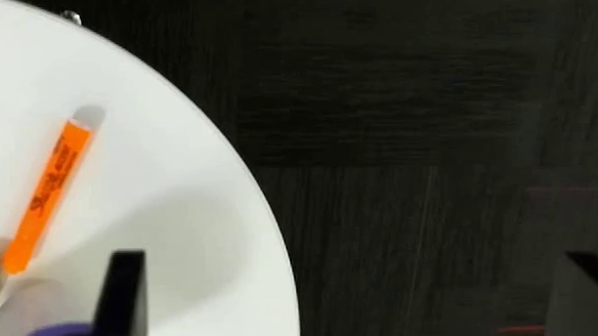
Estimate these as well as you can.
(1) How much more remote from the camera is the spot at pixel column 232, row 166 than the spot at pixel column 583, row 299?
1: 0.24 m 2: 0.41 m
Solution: 2: 0.41 m
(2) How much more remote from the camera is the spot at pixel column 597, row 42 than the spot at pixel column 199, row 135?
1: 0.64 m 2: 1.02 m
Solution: 2: 1.02 m
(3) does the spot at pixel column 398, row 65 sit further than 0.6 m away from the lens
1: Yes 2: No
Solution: 1: Yes
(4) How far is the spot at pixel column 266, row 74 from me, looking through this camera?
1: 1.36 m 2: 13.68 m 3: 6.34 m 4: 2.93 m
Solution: 1: 1.36 m
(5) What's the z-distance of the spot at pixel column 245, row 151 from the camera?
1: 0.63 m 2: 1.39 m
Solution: 2: 1.39 m
